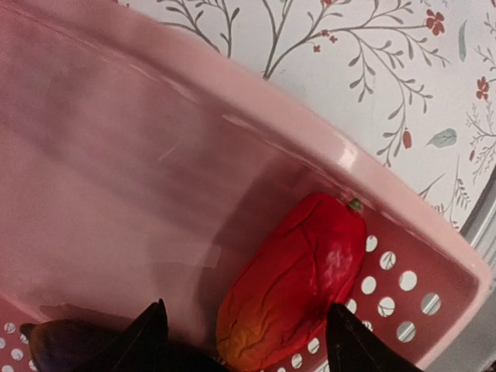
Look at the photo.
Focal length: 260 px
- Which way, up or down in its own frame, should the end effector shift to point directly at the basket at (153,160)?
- Up
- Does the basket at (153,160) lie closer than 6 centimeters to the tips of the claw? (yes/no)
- No
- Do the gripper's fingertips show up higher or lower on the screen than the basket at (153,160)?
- Lower
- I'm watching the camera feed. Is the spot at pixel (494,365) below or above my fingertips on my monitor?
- Below
